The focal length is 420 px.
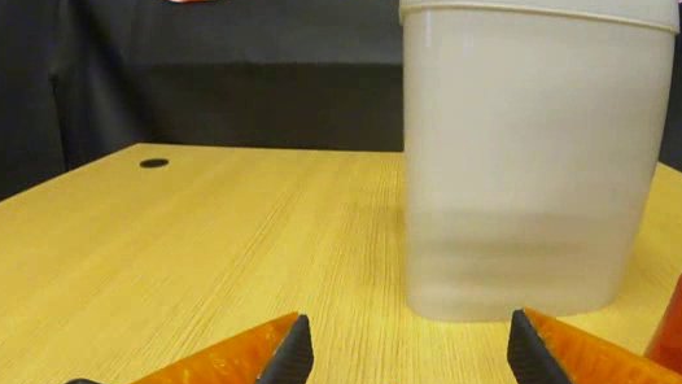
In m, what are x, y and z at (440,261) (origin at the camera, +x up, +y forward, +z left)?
(-0.053, 0.265, -0.064)

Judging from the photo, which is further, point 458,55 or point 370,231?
point 370,231

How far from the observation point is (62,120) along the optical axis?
75.3cm

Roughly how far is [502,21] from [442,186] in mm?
114

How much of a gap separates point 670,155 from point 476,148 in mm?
686

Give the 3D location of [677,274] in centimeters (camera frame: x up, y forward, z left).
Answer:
(-10.0, 28.7, -30.7)

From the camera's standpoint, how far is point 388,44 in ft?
2.15

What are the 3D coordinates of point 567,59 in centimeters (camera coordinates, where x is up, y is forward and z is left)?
(8.1, 19.0, -12.2)

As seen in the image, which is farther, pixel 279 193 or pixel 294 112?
pixel 294 112

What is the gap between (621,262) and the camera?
9.73 inches

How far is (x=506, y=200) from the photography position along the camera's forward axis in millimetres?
234

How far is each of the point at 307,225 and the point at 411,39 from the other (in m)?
0.29

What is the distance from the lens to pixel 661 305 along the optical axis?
255mm

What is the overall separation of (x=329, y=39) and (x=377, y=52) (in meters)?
0.09

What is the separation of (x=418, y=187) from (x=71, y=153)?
861 millimetres

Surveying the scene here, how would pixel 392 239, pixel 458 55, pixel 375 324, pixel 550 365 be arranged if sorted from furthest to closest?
pixel 392 239, pixel 375 324, pixel 458 55, pixel 550 365

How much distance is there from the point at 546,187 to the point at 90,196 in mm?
571

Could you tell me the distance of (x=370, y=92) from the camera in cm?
68.0

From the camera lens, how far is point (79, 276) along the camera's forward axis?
0.33 metres

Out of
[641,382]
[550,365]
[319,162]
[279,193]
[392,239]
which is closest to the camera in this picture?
[641,382]

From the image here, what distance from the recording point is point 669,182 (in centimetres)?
50.5

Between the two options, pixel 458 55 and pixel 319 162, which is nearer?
pixel 458 55

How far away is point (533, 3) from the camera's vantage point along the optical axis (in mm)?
179
